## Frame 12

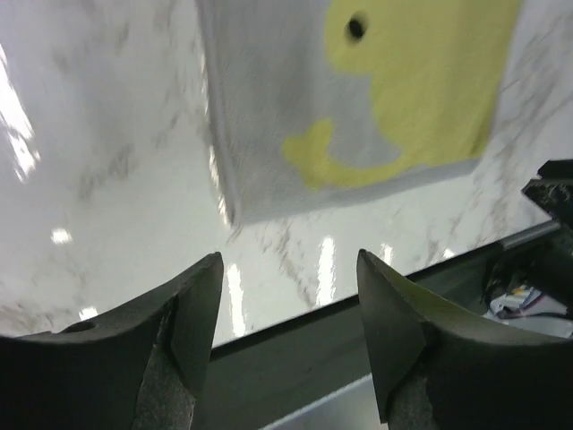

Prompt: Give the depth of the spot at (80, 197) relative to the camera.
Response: approximately 7.2 in

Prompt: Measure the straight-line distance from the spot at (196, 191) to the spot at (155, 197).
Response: approximately 0.9 in

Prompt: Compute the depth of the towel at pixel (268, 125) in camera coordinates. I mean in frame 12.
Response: approximately 8.4 in

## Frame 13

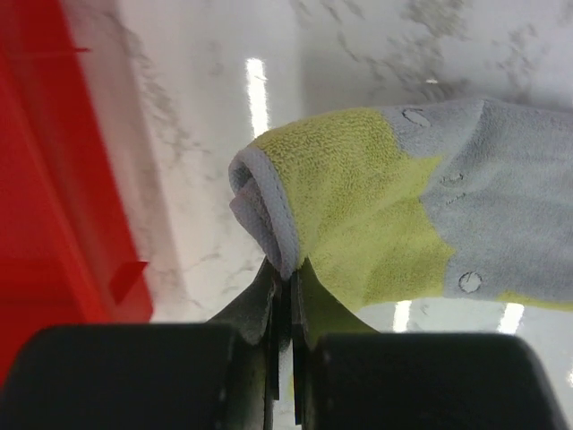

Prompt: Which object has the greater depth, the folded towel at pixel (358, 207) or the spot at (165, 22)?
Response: the spot at (165, 22)

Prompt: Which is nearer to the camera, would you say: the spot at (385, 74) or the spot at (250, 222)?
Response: the spot at (250, 222)

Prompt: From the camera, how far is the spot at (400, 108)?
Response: approximately 6.1 in

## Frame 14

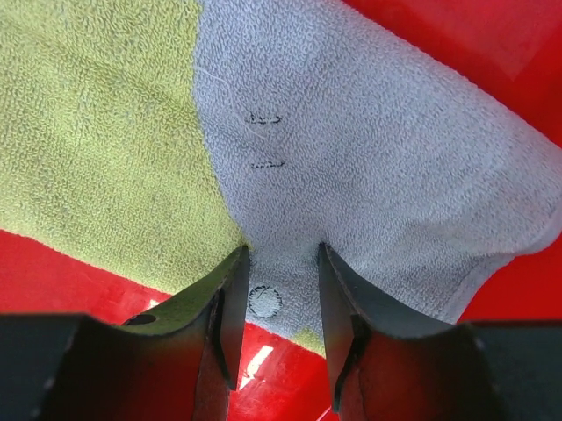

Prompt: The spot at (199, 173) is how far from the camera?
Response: approximately 5.3 in

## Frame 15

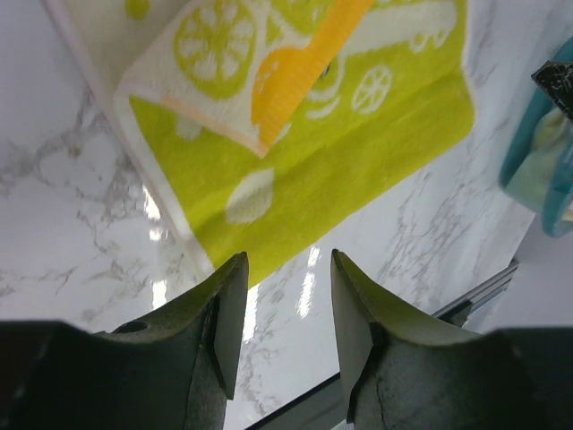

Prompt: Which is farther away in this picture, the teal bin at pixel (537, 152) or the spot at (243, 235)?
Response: the teal bin at pixel (537, 152)

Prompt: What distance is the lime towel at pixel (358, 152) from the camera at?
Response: approximately 9.5 in

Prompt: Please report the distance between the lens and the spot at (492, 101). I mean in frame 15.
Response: approximately 13.6 in

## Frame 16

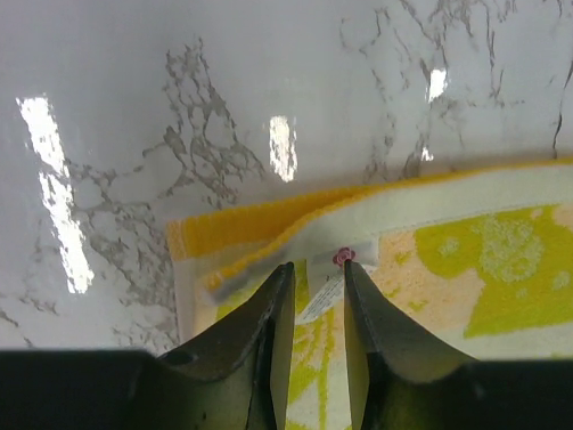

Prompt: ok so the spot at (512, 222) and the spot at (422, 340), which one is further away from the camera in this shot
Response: the spot at (512, 222)

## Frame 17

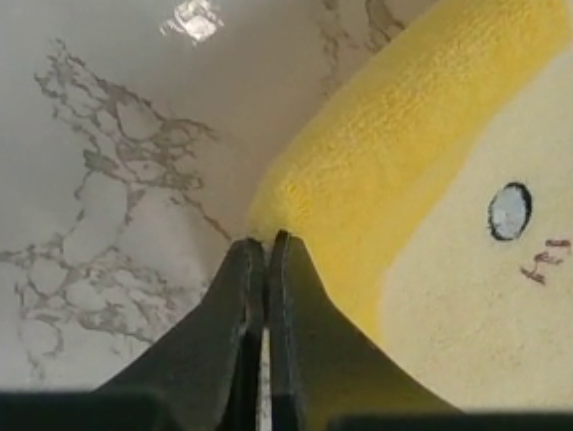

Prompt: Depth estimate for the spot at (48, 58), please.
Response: approximately 7.1 in

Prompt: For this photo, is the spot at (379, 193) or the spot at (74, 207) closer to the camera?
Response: the spot at (379, 193)

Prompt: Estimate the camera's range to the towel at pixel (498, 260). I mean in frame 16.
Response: approximately 7.7 in

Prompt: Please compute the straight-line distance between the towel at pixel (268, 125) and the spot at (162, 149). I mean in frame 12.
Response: approximately 2.5 in

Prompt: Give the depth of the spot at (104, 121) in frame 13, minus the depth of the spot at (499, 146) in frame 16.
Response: 1.6 in

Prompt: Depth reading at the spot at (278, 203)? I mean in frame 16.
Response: approximately 6.3 in

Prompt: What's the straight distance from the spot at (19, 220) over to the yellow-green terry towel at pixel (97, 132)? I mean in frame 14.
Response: approximately 2.2 in

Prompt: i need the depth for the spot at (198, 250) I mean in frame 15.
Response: approximately 7.7 in

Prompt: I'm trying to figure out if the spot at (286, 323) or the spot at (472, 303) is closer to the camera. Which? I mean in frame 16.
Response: the spot at (286, 323)

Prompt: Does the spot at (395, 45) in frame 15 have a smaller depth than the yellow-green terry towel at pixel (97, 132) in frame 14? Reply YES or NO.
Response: NO

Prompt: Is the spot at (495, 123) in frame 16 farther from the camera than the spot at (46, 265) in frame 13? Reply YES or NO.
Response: NO

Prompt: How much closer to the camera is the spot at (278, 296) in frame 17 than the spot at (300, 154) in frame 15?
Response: 3.9 in

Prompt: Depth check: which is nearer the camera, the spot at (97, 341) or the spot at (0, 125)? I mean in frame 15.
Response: the spot at (97, 341)

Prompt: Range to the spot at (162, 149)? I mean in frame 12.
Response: approximately 7.5 in

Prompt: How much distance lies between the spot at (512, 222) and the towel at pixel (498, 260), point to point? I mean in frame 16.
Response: approximately 0.7 in

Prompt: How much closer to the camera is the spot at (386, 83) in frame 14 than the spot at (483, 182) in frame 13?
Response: 3.4 in

